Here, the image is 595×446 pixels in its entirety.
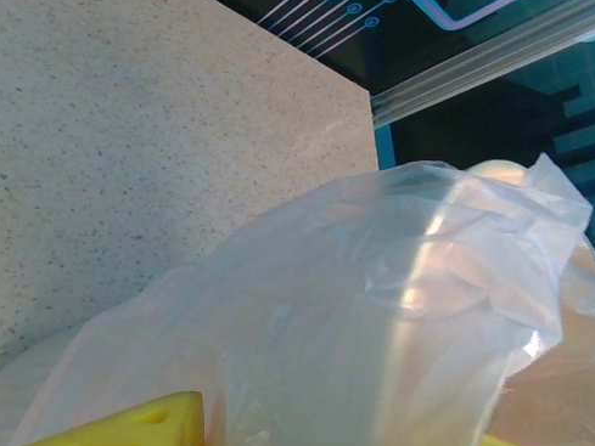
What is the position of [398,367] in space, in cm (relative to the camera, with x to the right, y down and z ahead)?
(1.6, 2.3, 7.7)

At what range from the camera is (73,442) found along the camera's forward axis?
0.219ft

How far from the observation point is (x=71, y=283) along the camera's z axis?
33.0 cm

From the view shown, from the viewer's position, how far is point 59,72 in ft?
1.196

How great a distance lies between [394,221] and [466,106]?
669 millimetres

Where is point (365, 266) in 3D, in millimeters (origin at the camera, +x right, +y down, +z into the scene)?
(13, 8, 92)

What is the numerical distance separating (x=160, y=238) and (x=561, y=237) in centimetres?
33.4

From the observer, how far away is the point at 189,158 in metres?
0.444

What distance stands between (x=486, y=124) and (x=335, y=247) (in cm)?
65.4

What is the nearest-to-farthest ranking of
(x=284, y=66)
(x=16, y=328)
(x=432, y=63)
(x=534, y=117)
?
(x=16, y=328) < (x=284, y=66) < (x=534, y=117) < (x=432, y=63)

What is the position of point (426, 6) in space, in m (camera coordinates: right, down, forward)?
(0.155, -0.261, 0.592)

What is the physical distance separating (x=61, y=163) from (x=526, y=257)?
0.339 metres

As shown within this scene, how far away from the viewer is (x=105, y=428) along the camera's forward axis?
72 millimetres

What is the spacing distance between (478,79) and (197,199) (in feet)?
1.517

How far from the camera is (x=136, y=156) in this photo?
400 mm

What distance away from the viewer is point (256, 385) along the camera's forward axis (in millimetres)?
84

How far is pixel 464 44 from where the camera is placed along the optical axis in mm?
670

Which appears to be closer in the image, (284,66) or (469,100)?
(284,66)

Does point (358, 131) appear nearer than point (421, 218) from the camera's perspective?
No

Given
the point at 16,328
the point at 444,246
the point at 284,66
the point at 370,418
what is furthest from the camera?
the point at 284,66

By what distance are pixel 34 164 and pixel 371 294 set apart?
12.78 inches

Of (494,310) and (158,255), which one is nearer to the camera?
(494,310)

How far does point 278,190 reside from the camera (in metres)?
0.529
